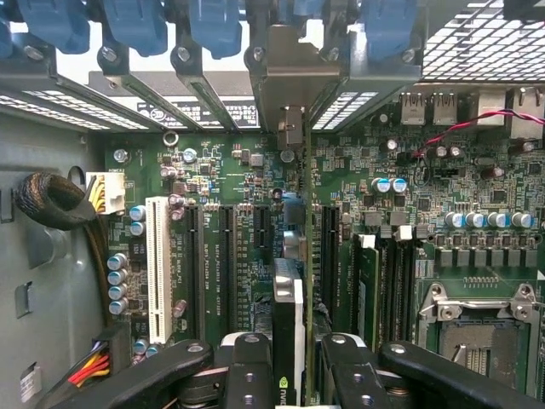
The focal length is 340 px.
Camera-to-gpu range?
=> It's roughly 121mm from the lens.
